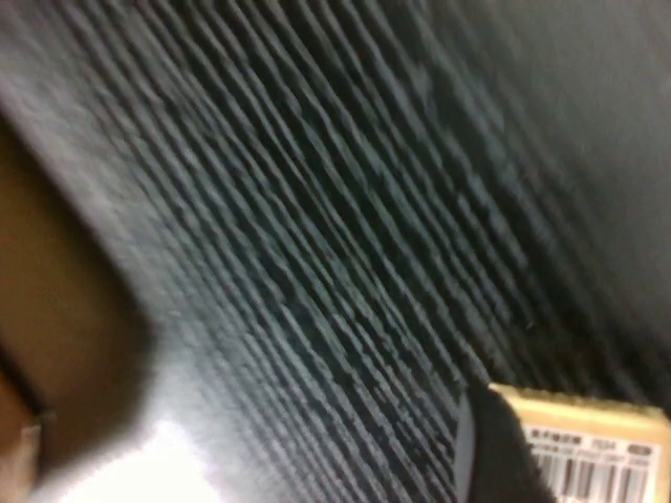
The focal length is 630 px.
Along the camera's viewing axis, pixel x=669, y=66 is 6 inches out.
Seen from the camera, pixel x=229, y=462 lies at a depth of 7 inches.
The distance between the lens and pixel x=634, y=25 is 6 inches.
